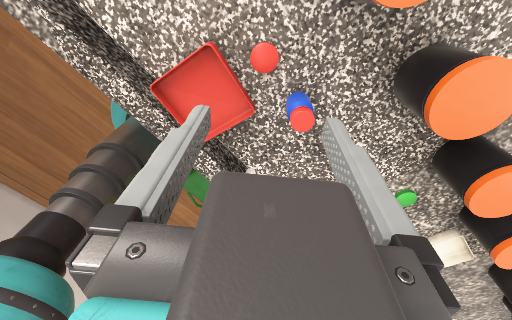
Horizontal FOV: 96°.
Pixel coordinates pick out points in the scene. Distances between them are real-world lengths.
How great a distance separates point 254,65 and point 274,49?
0.125 feet

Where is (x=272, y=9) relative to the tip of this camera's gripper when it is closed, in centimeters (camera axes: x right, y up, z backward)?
(1.5, 18.7, -16.2)

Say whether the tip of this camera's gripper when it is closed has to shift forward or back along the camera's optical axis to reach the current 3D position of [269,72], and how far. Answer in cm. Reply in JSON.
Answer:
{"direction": "forward", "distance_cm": 21.2}

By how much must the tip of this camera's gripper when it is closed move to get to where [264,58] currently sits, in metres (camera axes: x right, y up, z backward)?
(0.005, 0.128, -0.186)

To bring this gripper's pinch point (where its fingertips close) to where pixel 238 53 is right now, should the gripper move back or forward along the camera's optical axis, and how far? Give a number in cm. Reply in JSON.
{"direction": "forward", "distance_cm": 19.7}

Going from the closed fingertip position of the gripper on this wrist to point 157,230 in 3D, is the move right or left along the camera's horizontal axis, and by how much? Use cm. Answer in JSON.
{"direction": "left", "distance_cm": 3.5}

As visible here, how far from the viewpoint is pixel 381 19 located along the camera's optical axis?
0.33 meters

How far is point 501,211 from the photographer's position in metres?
0.37

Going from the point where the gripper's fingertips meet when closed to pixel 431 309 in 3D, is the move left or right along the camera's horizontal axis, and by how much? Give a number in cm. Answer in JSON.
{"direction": "right", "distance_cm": 3.1}

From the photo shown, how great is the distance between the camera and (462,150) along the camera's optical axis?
0.40 metres

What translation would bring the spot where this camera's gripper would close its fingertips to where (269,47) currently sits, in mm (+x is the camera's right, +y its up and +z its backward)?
(12, 141, -179)

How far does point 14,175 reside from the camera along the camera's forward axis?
161.0 cm

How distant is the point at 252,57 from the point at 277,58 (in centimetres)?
3.8

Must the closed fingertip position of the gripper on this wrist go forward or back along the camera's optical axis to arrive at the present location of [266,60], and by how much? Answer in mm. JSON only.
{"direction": "forward", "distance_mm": 188}

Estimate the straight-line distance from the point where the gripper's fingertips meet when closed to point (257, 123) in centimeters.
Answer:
26.8

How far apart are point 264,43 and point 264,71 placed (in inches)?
1.57

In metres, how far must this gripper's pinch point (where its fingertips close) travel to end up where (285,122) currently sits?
0.27

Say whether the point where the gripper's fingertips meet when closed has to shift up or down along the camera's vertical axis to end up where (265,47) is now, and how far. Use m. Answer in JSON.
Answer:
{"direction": "up", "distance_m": 0.141}

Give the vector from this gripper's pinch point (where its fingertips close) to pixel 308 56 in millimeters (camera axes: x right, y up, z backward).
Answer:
(74, 135, -195)

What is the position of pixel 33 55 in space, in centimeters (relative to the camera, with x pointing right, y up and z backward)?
(-109.8, 51.5, -113.8)
